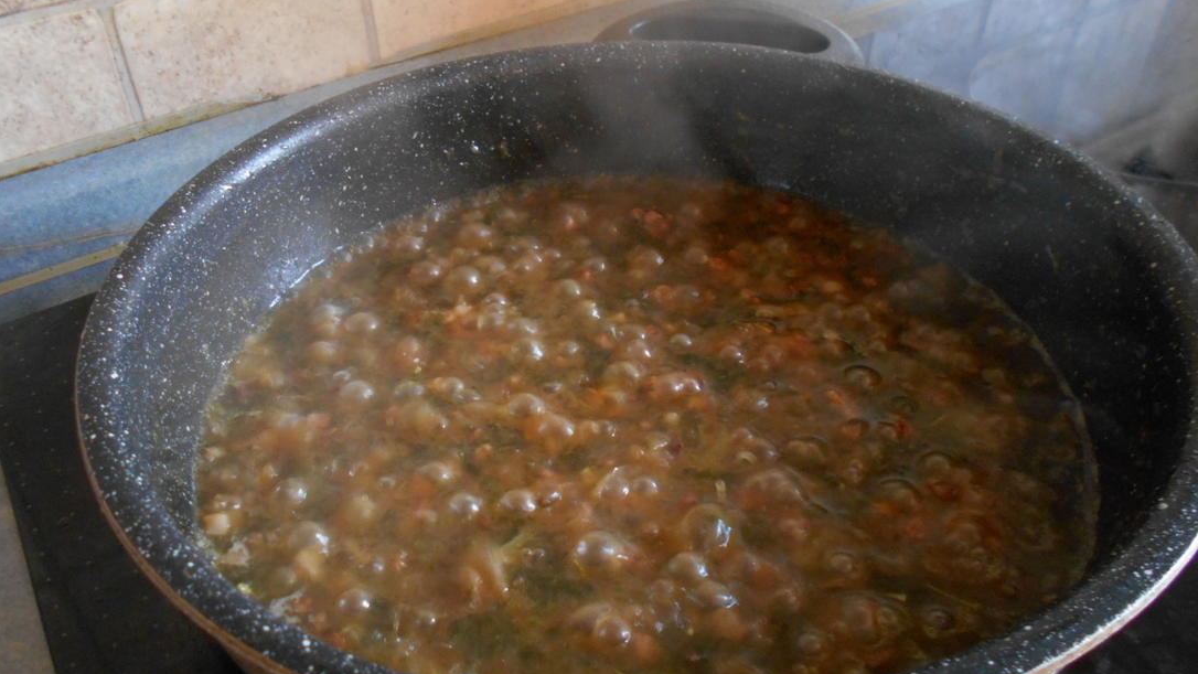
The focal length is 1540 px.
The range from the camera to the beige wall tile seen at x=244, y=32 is 599 millimetres.
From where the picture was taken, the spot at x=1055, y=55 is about 762 millimetres away.
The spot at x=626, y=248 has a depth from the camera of 604 millimetres.
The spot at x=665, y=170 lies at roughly 637 millimetres from the camera.
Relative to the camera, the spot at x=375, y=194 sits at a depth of 596 millimetres.
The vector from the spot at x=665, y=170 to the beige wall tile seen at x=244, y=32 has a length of 178 millimetres.
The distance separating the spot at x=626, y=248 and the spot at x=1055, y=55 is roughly 291 millimetres.
